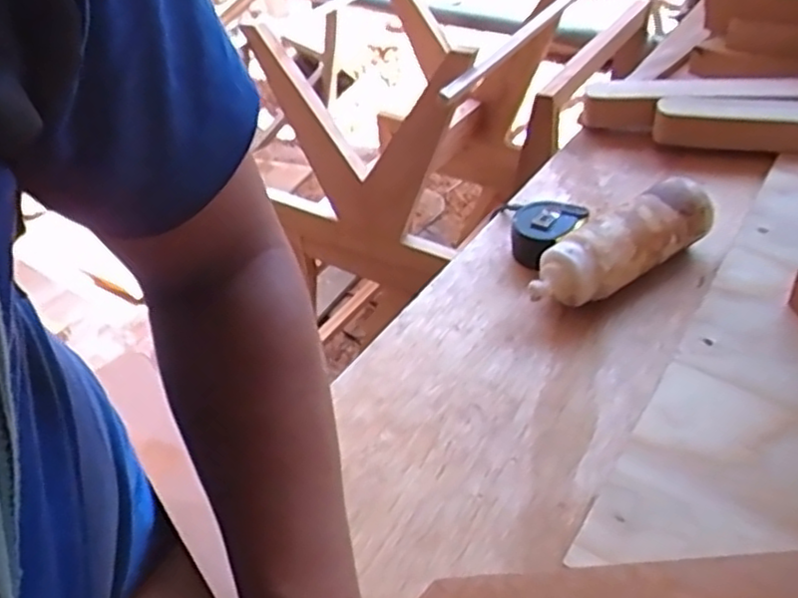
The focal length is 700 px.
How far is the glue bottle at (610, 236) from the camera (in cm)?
65.9
